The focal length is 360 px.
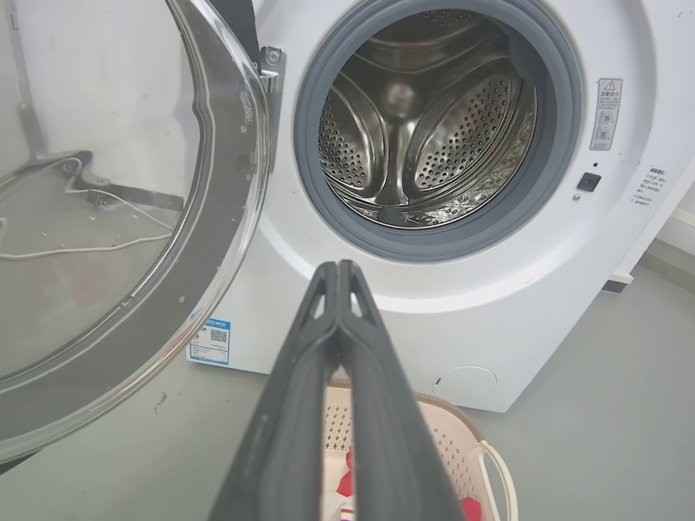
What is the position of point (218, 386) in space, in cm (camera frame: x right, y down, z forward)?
(-23.2, 22.7, 64.4)

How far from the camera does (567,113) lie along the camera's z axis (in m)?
0.398

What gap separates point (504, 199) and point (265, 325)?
0.406m

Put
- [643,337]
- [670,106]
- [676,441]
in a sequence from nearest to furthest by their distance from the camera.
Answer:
[670,106] < [676,441] < [643,337]

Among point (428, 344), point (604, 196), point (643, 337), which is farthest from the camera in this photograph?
point (643, 337)

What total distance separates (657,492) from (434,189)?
2.414 ft

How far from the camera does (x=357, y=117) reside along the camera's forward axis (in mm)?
764

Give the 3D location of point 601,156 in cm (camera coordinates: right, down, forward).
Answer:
(30.9, -12.7, 42.4)

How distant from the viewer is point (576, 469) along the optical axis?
0.649 m

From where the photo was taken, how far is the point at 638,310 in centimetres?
115.8

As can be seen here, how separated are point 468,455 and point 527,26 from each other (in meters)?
0.532

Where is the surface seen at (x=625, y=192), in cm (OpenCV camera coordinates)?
(34.3, -8.4, 42.9)

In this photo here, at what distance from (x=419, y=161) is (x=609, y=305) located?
0.848 meters

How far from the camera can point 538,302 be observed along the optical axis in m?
0.531

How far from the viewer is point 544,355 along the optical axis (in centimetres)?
59.4

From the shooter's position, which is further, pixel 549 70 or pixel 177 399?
pixel 177 399

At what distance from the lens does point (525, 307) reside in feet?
1.760

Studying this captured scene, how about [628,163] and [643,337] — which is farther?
[643,337]

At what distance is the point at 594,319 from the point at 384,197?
74.6cm

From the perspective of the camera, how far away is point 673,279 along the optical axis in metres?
1.389

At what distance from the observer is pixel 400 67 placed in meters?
0.700

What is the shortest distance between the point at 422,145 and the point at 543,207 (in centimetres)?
38.9

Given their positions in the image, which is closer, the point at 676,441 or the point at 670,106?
the point at 670,106
